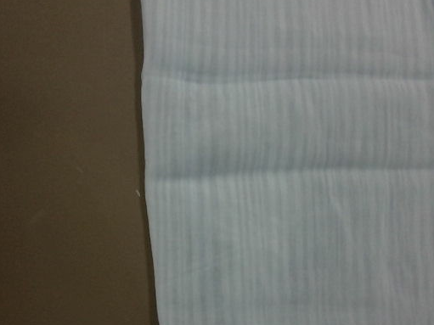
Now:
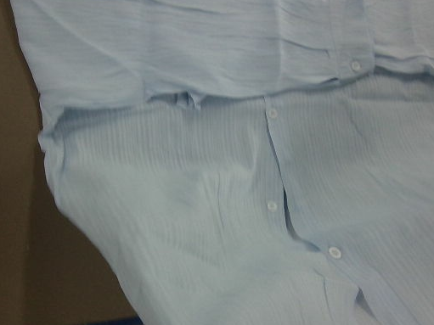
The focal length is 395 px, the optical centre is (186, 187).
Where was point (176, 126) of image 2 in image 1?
out of view
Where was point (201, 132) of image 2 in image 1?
out of view
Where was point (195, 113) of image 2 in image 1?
out of view
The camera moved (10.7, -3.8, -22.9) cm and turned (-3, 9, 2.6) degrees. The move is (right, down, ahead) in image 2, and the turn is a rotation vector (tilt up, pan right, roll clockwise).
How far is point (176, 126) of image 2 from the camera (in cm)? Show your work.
Match in image 1: out of view, so can't triangulate
Estimated depth: about 36.2 cm
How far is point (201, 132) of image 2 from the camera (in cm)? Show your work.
Match in image 1: out of view, so can't triangulate
Estimated depth: about 36.9 cm
